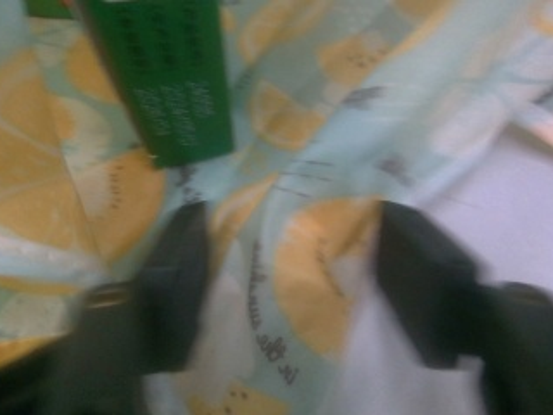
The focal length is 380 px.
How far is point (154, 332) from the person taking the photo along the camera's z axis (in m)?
0.07

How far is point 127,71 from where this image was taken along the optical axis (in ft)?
0.27

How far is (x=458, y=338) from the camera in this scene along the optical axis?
0.230ft

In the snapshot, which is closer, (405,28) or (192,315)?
(192,315)

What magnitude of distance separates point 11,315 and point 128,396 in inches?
2.10

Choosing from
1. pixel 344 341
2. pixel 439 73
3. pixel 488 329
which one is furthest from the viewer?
pixel 439 73

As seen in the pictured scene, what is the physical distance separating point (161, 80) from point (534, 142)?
110mm

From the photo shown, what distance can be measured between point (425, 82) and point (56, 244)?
0.11 m

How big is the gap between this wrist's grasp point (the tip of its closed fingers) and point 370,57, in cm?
6.5

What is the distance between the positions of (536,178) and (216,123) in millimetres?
99

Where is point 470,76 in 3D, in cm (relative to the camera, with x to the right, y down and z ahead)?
(6.0, -4.1, 12.0)

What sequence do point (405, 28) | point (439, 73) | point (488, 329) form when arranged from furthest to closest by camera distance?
point (405, 28) → point (439, 73) → point (488, 329)

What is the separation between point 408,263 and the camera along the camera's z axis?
0.258 feet

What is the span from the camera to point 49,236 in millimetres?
88

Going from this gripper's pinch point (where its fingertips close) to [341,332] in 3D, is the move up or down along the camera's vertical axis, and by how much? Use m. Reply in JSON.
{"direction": "down", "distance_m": 0.021}

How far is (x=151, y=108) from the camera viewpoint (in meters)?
0.09

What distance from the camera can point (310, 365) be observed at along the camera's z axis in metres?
0.08

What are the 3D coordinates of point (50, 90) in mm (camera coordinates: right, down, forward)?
(-72, -37, 116)

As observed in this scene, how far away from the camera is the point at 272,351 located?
8.3 cm

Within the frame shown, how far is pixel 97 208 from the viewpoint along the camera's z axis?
96 mm

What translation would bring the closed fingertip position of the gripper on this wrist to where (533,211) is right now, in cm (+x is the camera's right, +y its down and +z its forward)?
(7.8, -0.6, 0.9)

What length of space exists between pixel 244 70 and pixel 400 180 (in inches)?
2.37

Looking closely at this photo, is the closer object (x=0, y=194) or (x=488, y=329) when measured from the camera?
(x=488, y=329)

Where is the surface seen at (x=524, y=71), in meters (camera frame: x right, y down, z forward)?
(0.079, -0.043, 0.123)

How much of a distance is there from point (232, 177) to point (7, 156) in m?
0.06

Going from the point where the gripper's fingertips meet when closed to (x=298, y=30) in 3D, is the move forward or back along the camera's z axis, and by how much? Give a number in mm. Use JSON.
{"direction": "forward", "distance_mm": 21}

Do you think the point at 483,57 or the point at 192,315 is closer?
the point at 192,315
